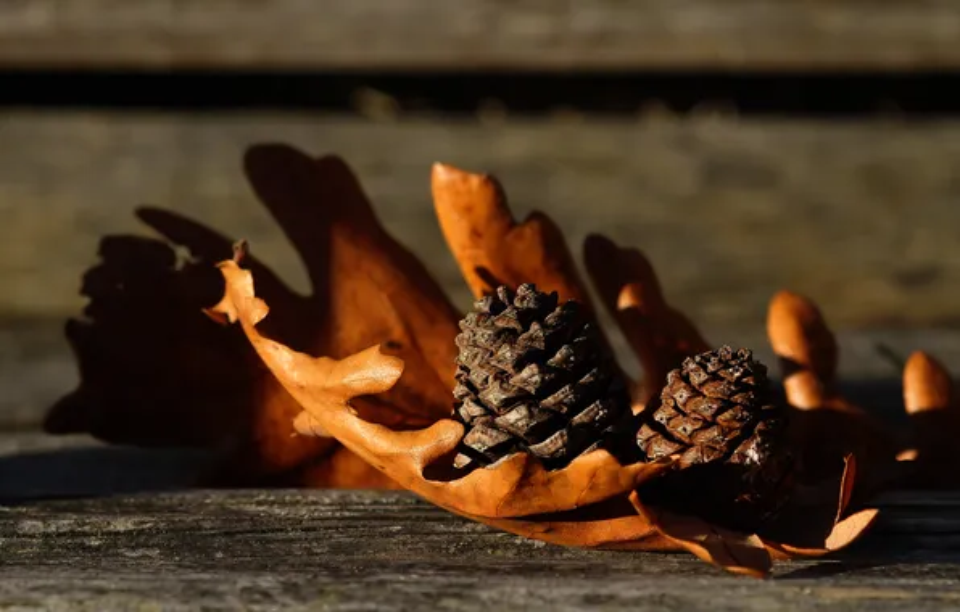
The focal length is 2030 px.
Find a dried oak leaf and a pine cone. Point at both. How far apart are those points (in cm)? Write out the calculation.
Dried oak leaf: pixel (522, 475), depth ≈ 38.7 cm
Pine cone: pixel (533, 380), depth ≈ 40.1 cm
Gap in the image plane ≈ 1.8 cm
Depth gap = 40.1 - 38.7 = 1.4 cm
Total distance = sqrt(gap in the image plane^2 + depth gap^2) = sqrt(1.8^2 + 1.4^2) = 2.3 cm
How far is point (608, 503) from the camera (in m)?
0.400
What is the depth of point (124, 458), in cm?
48.3
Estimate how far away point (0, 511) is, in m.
0.436
